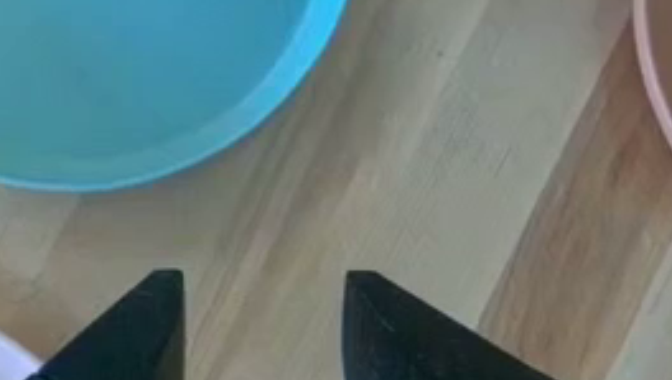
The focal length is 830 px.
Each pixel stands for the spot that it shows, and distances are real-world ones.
Prompt: Quick check: how far is point column 126, row 93 from point column 418, row 156?
Response: about 10.1 cm

Prompt: If I'm looking through this camera, how far away is point column 82, row 3?
Response: about 27.4 cm

Prompt: Looking at this photo, what's the depth of point column 418, row 156?
Response: about 28.5 cm

